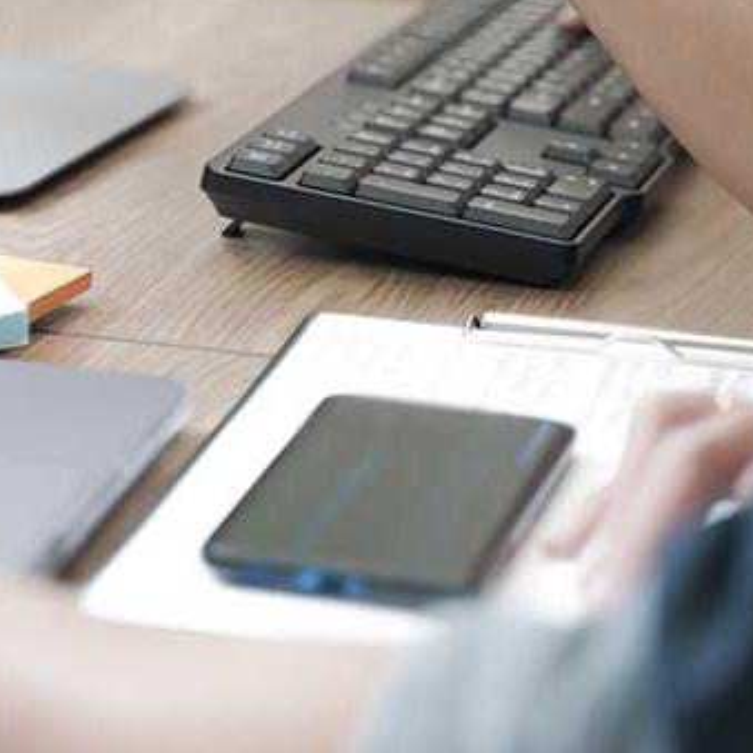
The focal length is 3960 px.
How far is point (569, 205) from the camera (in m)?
1.51
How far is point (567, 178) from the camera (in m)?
1.54
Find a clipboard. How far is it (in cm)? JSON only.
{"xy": [420, 374], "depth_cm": 136.7}
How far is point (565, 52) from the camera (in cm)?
170.6
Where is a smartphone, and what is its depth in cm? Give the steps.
Pixel: (392, 500)
Opposite edges: (205, 549), (569, 452)
Size in the image = √((569 − 205)² + (549 − 452)²) = 377 px
True size ≈ 11.9 cm
Distance = focal length × true size / size in the image = 3960 × 11.9 / 377 = 125.0 cm
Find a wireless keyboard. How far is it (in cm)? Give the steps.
Pixel: (460, 141)
Opposite edges: (203, 181), (651, 114)
Size in the image = √((651 − 203)² + (181 − 114)²) = 453 px
True size ≈ 18.0 cm
Distance = focal length × true size / size in the image = 3960 × 18.0 / 453 = 157.4 cm
